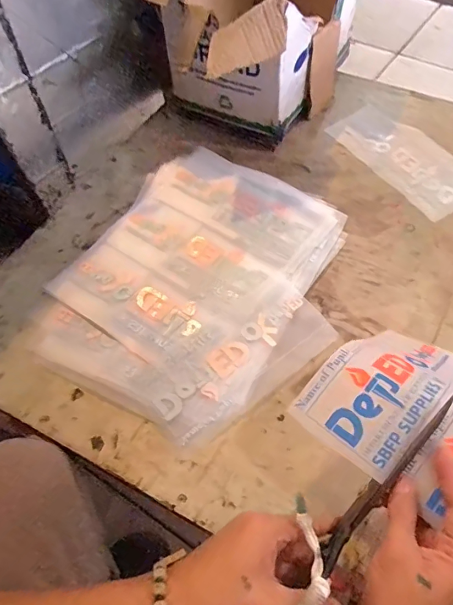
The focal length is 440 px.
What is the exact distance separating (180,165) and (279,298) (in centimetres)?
27.5

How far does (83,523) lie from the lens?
0.439m

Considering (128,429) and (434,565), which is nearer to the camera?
(434,565)

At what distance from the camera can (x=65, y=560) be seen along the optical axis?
1.399ft

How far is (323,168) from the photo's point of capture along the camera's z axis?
0.681 meters

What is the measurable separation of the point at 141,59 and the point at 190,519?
70.1 cm

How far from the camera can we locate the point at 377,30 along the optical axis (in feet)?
4.987

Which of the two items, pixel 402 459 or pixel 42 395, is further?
pixel 42 395

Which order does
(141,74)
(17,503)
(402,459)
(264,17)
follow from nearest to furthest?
(402,459) → (17,503) → (264,17) → (141,74)

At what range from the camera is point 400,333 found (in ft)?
1.787

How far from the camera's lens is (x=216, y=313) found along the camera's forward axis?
54.0cm

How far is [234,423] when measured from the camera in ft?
1.521

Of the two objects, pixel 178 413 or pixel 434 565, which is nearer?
pixel 434 565

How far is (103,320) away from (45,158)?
12.39 inches

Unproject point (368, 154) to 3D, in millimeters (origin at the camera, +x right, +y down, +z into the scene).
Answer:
(222, -228, 695)

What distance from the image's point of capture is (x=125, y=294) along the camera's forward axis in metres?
0.553

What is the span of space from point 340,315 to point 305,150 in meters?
0.287

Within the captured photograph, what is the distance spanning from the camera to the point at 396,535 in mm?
316

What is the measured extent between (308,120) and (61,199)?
0.422 meters

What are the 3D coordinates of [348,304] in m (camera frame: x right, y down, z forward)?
(0.158, 0.004, 0.560)

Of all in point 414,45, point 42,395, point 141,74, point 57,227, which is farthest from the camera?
point 414,45

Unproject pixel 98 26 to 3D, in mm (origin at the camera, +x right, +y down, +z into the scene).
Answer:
(-182, -391, 679)

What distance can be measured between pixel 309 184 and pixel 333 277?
17.3 cm
